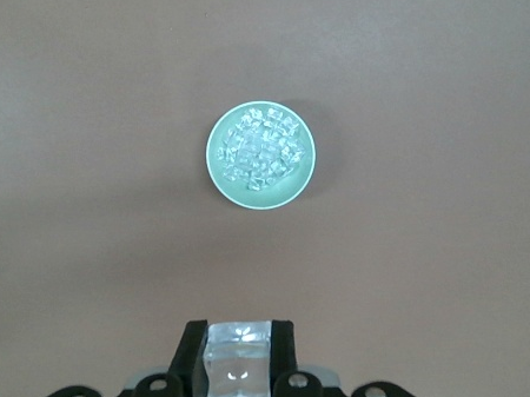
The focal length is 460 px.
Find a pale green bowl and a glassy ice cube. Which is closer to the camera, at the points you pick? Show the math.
Pale green bowl: at (285, 190), depth ≈ 59.0 cm
Glassy ice cube: at (238, 348), depth ≈ 14.2 cm
Comparison: 14.2 < 59.0
Answer: glassy ice cube
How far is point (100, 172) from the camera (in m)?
0.627
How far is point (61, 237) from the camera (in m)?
0.646
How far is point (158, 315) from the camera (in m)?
0.663
